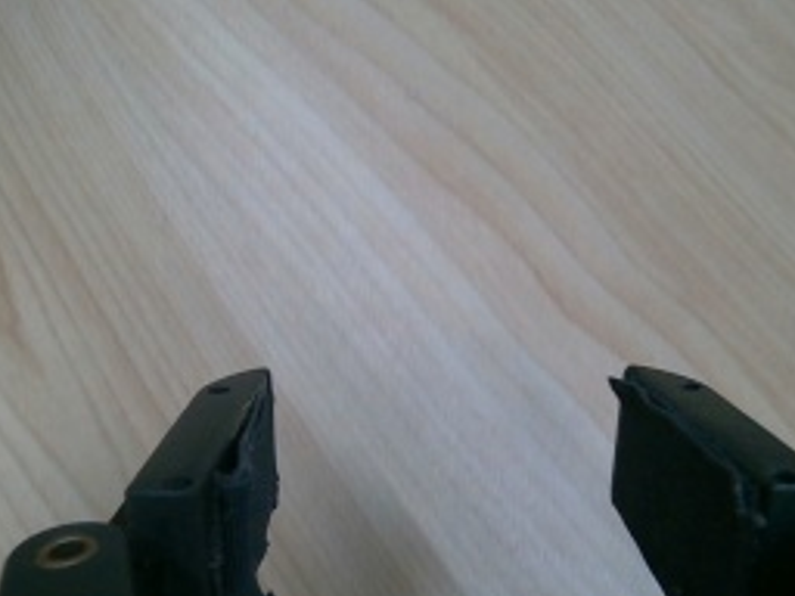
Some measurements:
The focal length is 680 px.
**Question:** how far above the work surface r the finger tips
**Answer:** 3.4 cm

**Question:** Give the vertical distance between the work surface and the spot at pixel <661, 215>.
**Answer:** 0.0 cm

